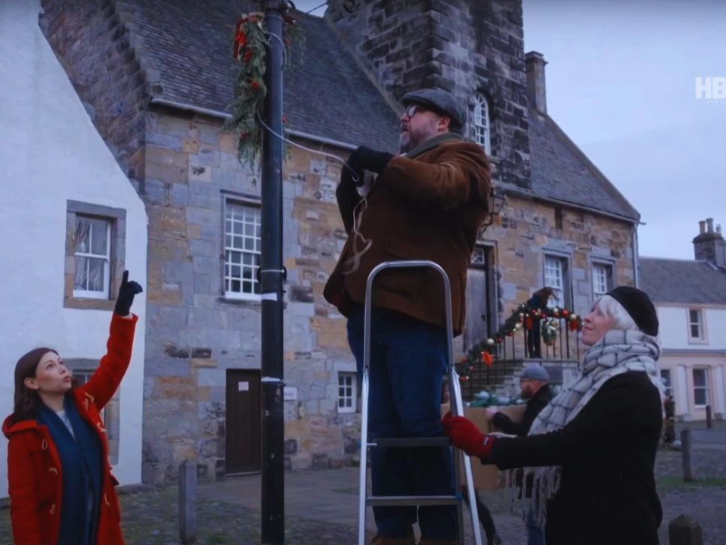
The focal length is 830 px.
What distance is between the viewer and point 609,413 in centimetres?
309

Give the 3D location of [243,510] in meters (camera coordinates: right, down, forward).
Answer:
(-1.40, 2.80, 9.66)

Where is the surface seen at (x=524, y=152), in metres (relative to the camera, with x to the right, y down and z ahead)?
(3.73, -2.77, 19.31)

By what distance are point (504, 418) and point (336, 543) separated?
2932mm

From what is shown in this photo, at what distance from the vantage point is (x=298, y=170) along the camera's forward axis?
572 inches

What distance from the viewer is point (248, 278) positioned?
546 inches

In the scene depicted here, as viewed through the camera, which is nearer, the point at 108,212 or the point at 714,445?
the point at 108,212

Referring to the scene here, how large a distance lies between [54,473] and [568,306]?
57.0 ft

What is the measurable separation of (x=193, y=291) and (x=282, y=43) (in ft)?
25.1

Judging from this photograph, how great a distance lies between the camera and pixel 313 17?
795 inches

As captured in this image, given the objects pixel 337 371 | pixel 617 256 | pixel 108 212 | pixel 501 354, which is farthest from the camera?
pixel 617 256

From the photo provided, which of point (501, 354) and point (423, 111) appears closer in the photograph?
point (423, 111)

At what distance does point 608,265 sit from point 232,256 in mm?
11549

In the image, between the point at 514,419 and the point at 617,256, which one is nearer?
the point at 514,419

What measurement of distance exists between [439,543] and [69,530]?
1.59 metres

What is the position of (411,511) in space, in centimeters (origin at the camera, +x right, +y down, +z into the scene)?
(20, 98, 342)

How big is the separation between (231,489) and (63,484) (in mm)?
8389

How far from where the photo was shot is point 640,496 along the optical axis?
3174 millimetres

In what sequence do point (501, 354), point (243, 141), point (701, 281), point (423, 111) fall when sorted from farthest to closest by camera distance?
point (701, 281) > point (501, 354) > point (243, 141) > point (423, 111)

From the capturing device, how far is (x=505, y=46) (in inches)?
757

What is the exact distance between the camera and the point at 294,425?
13899 millimetres

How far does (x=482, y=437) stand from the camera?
10.3 ft

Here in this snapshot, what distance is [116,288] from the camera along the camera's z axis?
475 inches
